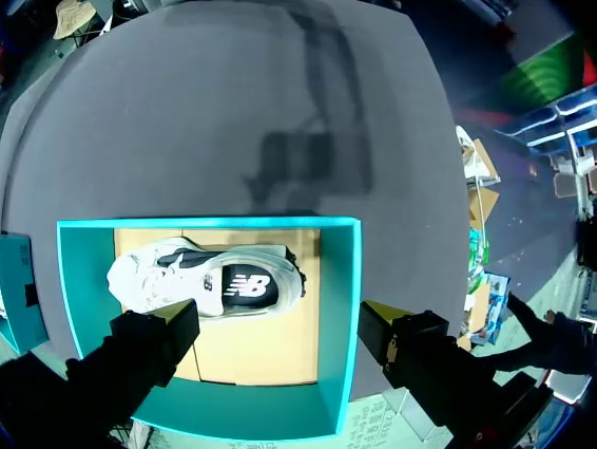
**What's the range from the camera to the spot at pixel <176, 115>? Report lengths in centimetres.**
31.4 cm.

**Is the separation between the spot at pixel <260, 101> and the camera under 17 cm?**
No.

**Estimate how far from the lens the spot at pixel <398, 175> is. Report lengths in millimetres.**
362 mm.

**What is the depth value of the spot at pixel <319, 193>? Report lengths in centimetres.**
34.3 cm.

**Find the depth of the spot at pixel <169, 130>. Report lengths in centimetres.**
31.2 cm.

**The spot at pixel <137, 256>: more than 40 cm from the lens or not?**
No.

